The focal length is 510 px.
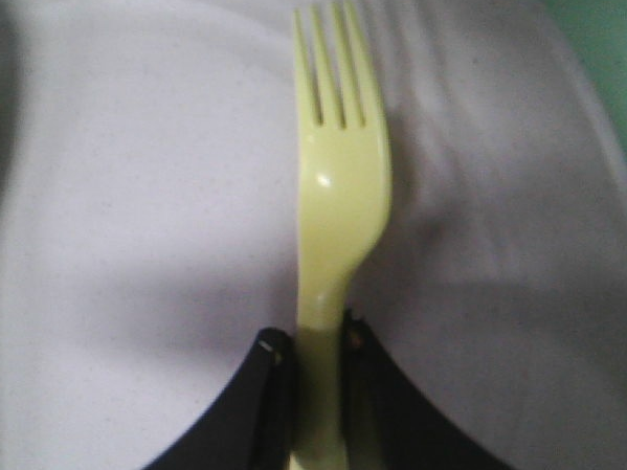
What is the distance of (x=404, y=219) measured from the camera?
118 millimetres

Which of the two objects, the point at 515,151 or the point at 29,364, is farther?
the point at 29,364

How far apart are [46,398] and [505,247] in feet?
0.40

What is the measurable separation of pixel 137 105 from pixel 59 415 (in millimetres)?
85

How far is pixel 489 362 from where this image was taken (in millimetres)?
124

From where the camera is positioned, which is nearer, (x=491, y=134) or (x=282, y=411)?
(x=282, y=411)

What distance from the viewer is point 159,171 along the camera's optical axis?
0.12m

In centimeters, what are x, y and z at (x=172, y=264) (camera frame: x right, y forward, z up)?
(-3.5, 12.8, -0.7)

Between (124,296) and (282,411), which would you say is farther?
(124,296)

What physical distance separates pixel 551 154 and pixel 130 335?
0.11m

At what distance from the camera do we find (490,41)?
0.11 m

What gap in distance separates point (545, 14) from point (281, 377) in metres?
0.09

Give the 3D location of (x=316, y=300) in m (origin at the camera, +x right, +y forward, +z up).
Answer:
(0.001, 0.110, -0.014)

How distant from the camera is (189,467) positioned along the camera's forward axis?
66 mm

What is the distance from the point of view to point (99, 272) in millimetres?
130

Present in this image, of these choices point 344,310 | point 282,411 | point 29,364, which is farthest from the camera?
point 29,364

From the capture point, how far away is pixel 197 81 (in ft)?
0.39

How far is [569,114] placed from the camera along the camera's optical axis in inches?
4.39

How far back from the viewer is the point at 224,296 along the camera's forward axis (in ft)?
0.42

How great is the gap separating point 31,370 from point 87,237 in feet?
0.13

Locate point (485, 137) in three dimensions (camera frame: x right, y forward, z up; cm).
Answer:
(3.8, 11.4, 2.1)

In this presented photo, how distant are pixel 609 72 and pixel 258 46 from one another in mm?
75

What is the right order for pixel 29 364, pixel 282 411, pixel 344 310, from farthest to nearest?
1. pixel 29 364
2. pixel 344 310
3. pixel 282 411
